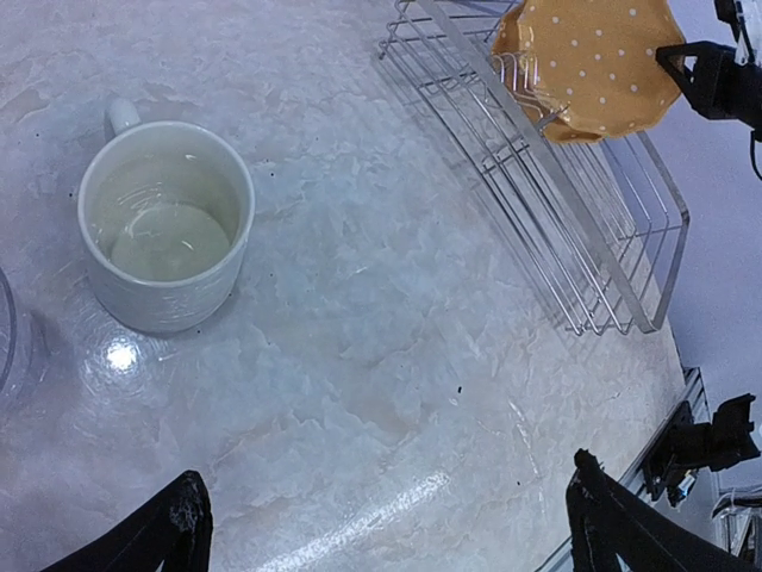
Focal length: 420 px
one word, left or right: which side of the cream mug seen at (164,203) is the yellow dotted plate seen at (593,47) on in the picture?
right
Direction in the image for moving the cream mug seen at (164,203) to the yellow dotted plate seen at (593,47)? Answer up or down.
up
